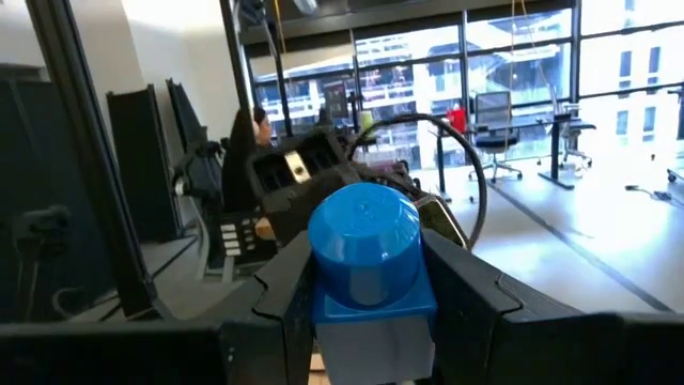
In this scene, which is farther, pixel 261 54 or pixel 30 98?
pixel 261 54

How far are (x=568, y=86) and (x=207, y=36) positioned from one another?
433.6 centimetres

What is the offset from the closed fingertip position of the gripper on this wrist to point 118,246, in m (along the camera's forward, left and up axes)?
(0.362, 0.313, -0.058)

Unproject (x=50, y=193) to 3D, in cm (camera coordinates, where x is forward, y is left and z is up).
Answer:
(240.0, 201.4, -1.9)

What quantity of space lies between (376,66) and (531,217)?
237.4 centimetres

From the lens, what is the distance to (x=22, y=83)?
2.28 meters

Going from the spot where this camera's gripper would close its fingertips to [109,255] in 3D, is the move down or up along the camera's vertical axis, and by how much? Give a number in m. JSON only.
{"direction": "down", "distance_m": 0.070}

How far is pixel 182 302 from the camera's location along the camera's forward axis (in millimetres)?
2581

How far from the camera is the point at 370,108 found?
4.25 metres

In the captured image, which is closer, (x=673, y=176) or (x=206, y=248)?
(x=206, y=248)

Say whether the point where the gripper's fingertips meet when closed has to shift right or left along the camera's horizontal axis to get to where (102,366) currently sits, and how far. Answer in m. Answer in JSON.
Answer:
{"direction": "left", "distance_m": 0.035}

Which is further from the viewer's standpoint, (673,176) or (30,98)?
(673,176)

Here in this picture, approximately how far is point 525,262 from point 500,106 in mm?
2291

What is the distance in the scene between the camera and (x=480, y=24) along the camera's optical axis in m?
4.01

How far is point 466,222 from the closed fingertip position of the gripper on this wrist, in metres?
3.43

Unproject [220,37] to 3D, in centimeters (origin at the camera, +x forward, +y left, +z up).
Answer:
(412.2, 141.3, 181.4)

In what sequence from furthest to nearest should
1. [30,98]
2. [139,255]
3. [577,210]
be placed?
1. [577,210]
2. [30,98]
3. [139,255]

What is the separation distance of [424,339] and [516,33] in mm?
4816

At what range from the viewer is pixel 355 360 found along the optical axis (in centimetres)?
9.3

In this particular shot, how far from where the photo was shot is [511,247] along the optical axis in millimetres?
2815

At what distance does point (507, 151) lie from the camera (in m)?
4.38

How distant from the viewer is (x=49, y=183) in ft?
7.86

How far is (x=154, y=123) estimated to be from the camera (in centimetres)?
341.6

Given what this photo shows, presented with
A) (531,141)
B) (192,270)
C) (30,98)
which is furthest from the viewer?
(531,141)

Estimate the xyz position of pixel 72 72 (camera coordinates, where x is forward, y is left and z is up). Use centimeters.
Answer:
(41.8, 32.5, 14.3)

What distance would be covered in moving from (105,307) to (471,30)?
460.0 cm

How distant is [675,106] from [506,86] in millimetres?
2006
